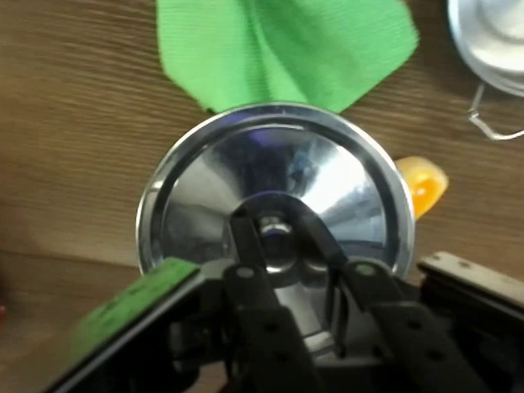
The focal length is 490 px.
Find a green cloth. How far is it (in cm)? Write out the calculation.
Pixel: (287, 29)
Opposite edges: (158, 34), (416, 34)
Apparent size = 416 - 158 = 258 px
True size ≈ 12.3 cm
Depth = focal length × true size / apparent size = 490 × 12.3 / 258 = 23.4 cm
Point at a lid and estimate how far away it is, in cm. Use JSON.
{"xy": [284, 148], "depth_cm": 17.7}
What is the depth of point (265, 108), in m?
0.174
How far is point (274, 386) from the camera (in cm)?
7.8
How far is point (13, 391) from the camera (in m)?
0.084
